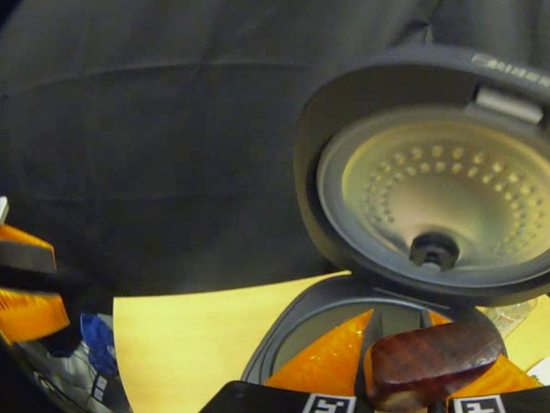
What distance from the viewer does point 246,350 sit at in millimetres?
438

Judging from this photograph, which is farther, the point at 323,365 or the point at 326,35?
the point at 326,35

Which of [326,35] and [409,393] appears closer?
[409,393]

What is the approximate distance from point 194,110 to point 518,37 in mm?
869

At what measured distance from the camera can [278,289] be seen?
551mm

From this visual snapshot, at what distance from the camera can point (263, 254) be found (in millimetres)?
1161

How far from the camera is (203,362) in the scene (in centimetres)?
41.5

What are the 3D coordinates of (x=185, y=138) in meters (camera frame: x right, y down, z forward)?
(-0.275, -0.209, 0.839)

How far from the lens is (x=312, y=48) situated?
745 mm

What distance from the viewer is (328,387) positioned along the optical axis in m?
0.085

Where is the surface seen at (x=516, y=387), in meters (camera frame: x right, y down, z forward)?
(0.066, 0.070, 0.057)

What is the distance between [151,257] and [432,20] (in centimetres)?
126.7

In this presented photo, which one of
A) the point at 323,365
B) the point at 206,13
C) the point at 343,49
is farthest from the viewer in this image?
the point at 343,49

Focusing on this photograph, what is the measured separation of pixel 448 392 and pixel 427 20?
948 mm

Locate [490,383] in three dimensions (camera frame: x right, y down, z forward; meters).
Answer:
(0.060, 0.069, 0.064)

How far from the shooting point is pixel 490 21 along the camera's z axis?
1.555 feet

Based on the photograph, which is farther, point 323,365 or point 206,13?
point 206,13

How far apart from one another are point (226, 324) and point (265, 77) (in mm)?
687

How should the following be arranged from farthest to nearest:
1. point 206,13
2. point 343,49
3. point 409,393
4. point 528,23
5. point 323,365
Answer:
1. point 343,49
2. point 206,13
3. point 528,23
4. point 323,365
5. point 409,393

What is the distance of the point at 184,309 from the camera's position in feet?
1.650

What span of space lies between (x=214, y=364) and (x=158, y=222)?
25.73 inches

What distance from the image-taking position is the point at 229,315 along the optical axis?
498mm

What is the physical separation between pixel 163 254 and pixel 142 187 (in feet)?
0.962
